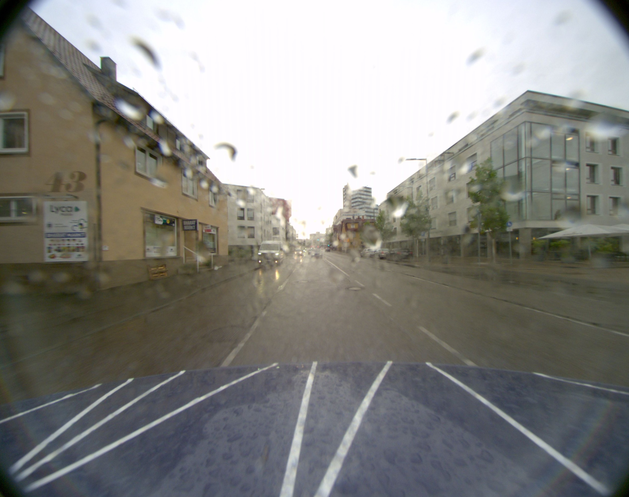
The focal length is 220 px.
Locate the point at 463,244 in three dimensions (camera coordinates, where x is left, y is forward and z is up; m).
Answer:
(-18.41, 27.45, 0.88)

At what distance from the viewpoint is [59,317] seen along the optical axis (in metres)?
5.97

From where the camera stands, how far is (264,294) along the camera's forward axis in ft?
27.8

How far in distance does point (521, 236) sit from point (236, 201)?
34.0m

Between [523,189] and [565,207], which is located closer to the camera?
[565,207]

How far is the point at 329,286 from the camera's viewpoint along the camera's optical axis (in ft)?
32.0

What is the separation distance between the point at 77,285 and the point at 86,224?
88.2 inches

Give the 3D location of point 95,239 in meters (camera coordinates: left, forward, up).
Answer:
(8.14, 8.15, 0.42)

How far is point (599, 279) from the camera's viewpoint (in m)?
10.7

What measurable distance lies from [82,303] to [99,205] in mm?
3653

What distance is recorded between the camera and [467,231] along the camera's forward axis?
2671 centimetres

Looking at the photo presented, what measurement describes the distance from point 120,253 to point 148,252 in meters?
1.72

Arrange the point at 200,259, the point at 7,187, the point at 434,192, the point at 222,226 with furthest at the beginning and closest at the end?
the point at 434,192 > the point at 222,226 > the point at 200,259 > the point at 7,187

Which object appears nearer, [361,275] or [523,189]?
[361,275]

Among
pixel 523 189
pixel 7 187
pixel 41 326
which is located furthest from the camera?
pixel 523 189

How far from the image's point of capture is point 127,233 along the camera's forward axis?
962 centimetres

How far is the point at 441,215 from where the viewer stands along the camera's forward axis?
3208 cm

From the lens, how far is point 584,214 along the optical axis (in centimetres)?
2107

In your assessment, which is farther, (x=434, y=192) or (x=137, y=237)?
(x=434, y=192)

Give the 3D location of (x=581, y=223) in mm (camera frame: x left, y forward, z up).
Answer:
(-25155, 20943, 2599)

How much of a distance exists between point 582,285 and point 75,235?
20063 mm

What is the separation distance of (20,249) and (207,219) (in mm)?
9449

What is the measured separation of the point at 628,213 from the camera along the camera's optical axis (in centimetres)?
2261
